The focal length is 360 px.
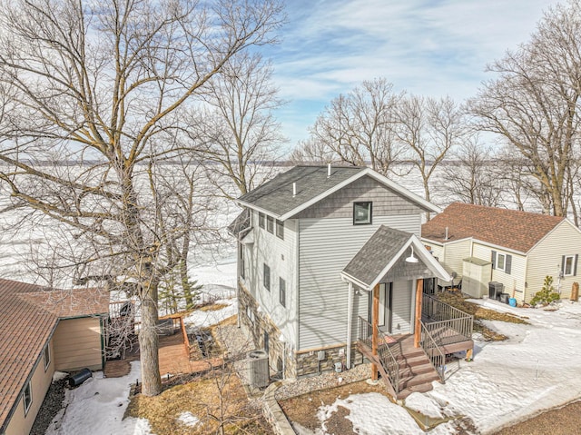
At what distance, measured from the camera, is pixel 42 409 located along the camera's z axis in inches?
477

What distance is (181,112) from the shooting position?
2100 centimetres

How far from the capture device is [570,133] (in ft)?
81.1

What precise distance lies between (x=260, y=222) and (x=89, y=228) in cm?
683

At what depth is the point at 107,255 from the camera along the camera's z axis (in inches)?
422

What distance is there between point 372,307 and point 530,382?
17.8 feet

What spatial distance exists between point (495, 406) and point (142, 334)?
11.5 m

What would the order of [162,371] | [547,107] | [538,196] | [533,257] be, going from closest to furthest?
[162,371] < [533,257] < [547,107] < [538,196]

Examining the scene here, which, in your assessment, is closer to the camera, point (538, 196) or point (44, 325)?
point (44, 325)

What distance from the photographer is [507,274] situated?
66.1ft

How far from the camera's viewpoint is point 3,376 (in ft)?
30.7

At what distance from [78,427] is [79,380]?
118 inches

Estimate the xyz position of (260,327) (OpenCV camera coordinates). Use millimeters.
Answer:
(-1299, 4837, 16000)

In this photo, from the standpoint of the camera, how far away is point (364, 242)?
12633 millimetres

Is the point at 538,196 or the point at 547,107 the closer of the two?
the point at 547,107

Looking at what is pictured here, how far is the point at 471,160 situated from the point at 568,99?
40.7 ft

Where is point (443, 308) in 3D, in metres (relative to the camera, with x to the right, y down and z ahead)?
(5.92, 3.51, 14.06)

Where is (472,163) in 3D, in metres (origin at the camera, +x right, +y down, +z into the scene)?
(17.74, -5.31, 35.41)

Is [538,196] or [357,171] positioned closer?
[357,171]

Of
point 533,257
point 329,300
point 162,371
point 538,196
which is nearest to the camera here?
point 329,300

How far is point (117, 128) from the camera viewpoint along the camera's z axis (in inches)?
486

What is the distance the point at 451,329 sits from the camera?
13.4m

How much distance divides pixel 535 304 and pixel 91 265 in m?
21.0
